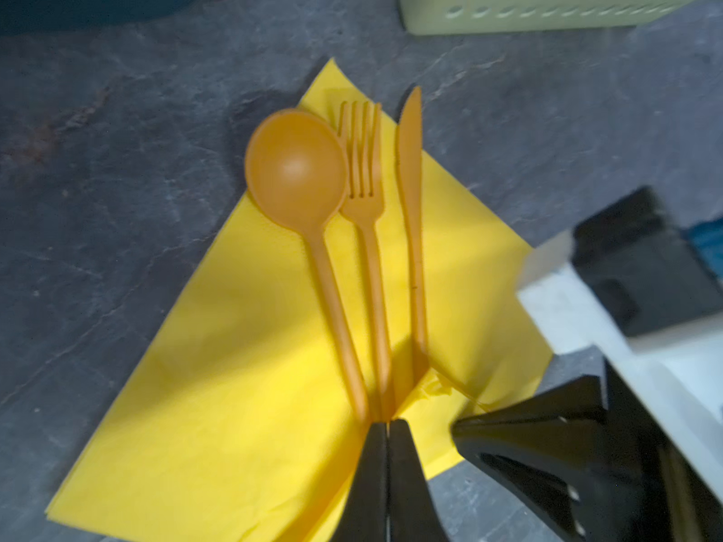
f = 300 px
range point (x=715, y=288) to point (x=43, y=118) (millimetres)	209
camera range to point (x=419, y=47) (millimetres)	149
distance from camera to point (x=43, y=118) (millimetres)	111
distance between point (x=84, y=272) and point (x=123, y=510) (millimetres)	88
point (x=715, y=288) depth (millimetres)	71
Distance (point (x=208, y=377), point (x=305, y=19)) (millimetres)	149
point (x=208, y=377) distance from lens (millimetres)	133
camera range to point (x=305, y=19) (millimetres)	132
